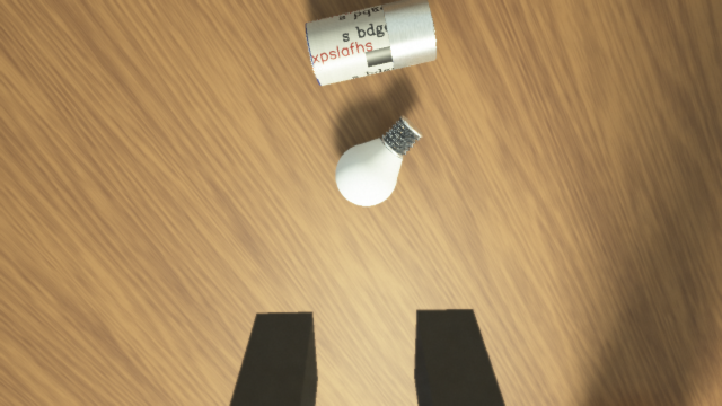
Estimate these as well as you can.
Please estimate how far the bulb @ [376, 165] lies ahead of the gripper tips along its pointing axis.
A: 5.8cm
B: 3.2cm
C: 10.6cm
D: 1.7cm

C

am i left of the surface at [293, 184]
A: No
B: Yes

A

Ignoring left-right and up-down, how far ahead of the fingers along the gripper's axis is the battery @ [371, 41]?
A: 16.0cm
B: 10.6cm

B

